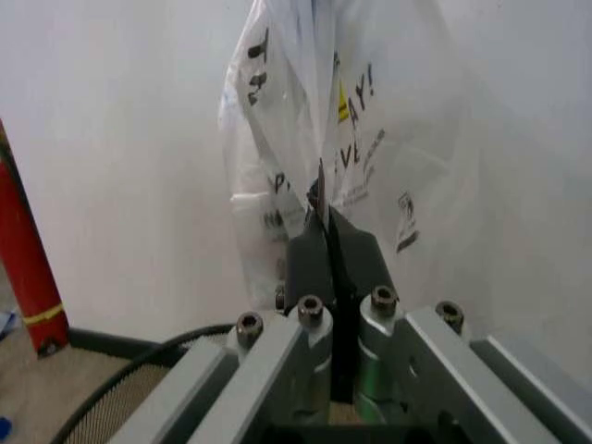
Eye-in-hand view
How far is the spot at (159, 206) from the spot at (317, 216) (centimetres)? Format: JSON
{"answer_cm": 55.8}

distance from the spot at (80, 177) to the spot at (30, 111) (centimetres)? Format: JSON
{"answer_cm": 15.7}

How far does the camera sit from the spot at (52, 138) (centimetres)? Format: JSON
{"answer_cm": 66.8}

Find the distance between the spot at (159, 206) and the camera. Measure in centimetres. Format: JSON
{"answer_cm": 61.7}

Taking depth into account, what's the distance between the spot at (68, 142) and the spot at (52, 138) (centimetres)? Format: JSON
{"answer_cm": 5.1}

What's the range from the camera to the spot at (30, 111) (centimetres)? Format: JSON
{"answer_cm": 66.9}

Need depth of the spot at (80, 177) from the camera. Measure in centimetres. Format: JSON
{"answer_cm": 67.2}

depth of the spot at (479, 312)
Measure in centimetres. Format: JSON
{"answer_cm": 45.4}

